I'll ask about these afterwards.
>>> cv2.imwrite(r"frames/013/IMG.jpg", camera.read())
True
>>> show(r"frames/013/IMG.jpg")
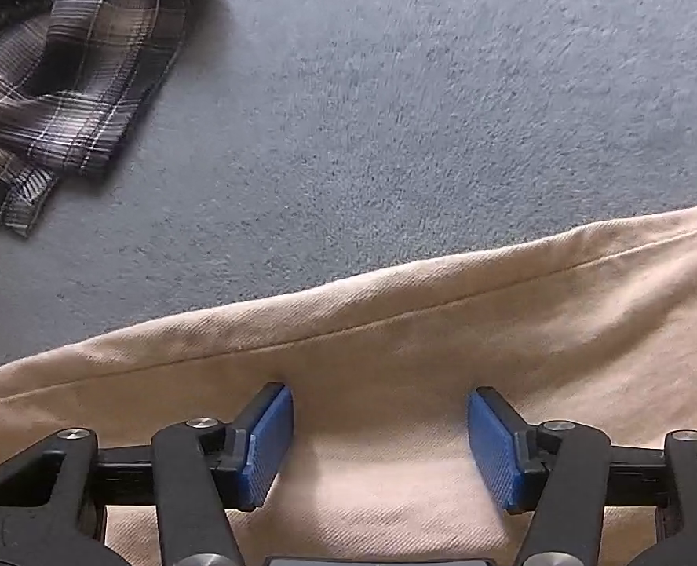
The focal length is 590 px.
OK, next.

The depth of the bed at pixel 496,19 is 230 mm.
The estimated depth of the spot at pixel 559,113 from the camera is 207 mm.
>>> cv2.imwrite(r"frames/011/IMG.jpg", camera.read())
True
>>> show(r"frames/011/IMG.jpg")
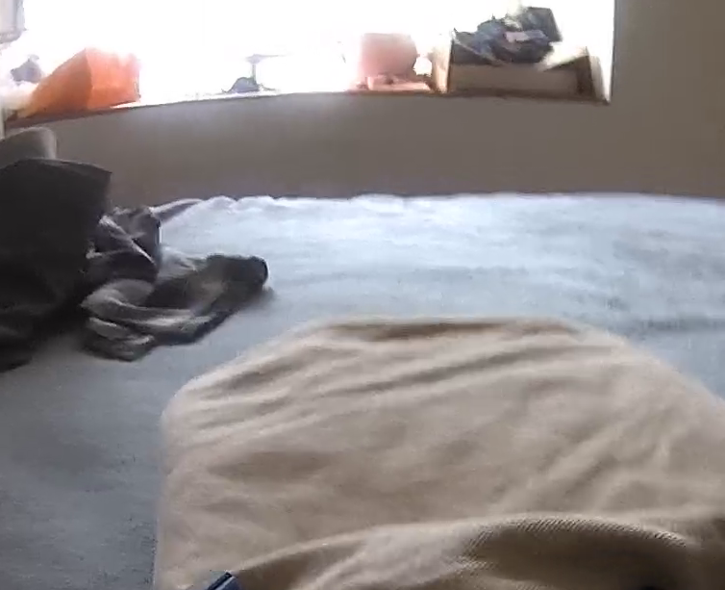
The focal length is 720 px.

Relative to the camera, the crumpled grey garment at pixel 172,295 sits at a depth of 506 mm.
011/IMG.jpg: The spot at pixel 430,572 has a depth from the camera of 121 mm.
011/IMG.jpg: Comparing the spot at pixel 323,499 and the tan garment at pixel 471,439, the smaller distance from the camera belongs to the spot at pixel 323,499.
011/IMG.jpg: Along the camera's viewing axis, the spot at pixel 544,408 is 256 mm out.
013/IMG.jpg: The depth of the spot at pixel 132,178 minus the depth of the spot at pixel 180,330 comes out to 63 mm.
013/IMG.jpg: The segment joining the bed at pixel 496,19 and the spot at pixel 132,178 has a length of 163 mm.
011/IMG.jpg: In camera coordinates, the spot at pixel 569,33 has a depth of 1808 mm.
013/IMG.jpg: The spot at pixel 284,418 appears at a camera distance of 137 mm.
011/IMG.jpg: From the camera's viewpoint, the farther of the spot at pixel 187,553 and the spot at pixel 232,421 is the spot at pixel 232,421.
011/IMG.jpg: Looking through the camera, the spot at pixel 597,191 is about 1593 mm away.
